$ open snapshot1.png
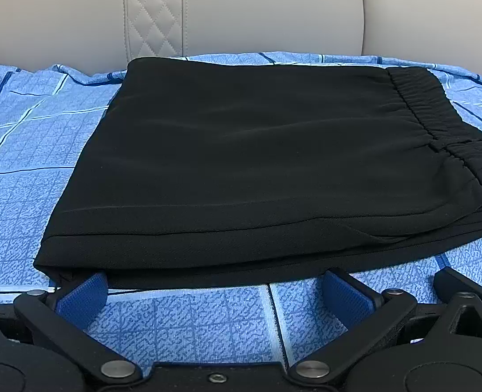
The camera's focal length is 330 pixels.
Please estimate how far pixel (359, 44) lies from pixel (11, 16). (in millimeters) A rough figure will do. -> 561
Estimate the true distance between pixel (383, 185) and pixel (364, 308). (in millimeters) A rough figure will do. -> 89
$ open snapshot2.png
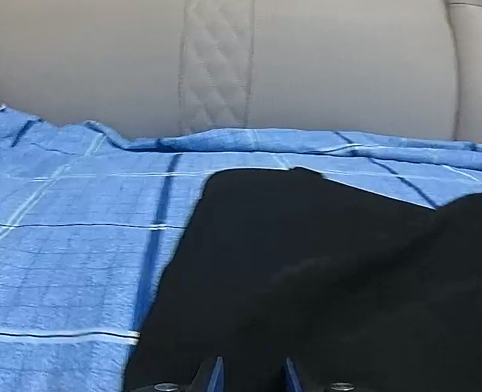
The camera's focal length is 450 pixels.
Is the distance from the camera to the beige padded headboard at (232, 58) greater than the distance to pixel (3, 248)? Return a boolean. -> True
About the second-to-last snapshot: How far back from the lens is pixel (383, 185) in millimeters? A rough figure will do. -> 168
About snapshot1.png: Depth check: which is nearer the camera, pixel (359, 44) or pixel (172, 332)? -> pixel (172, 332)
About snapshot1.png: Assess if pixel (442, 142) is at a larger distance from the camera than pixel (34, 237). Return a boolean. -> True
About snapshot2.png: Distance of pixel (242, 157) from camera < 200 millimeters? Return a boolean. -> False
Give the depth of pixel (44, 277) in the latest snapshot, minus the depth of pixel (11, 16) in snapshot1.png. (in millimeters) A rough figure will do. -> -148
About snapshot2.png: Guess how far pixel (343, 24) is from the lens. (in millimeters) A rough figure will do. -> 537
